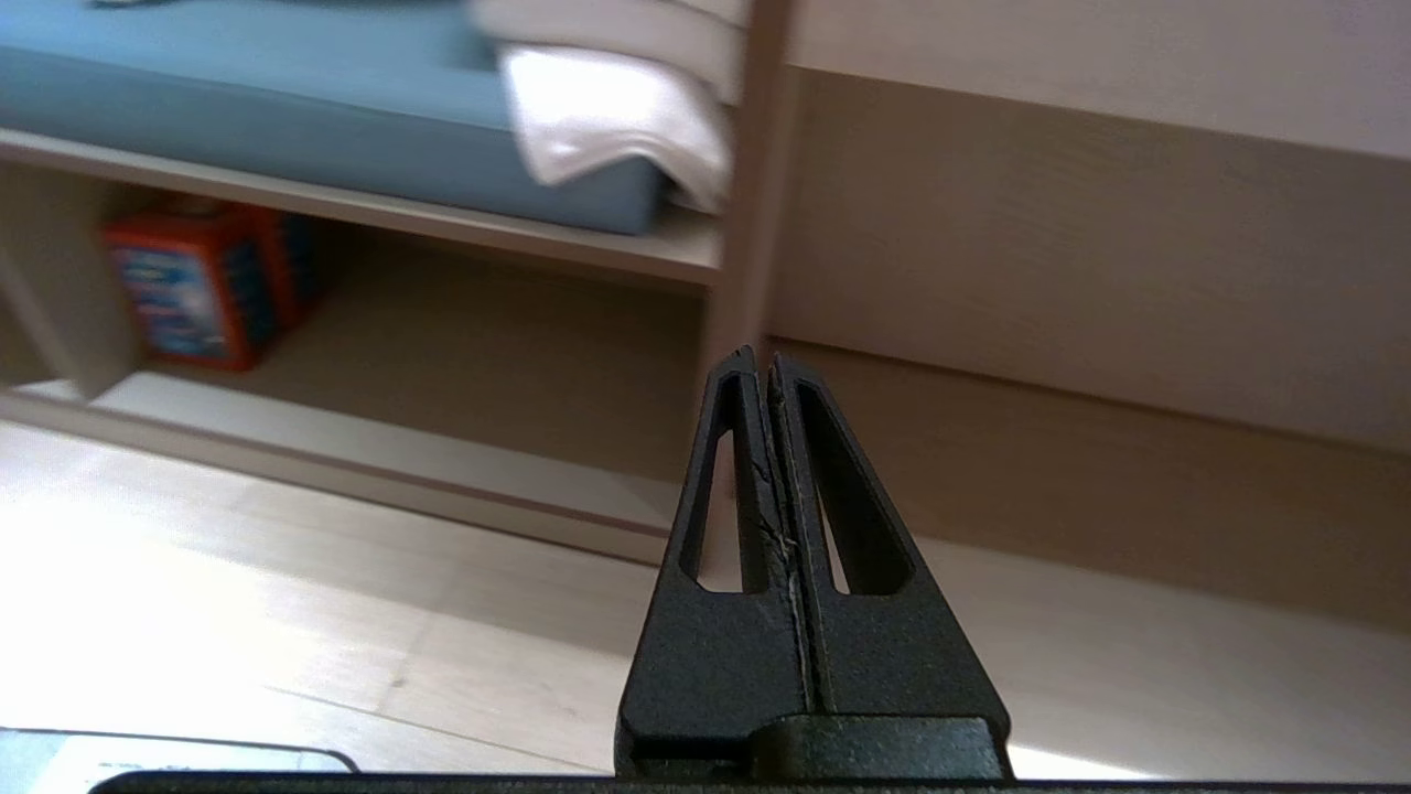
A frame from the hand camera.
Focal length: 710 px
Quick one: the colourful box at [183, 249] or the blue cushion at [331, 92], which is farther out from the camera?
the colourful box
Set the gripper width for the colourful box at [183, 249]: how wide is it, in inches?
7 inches
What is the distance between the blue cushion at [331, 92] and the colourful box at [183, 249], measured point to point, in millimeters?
401 millimeters
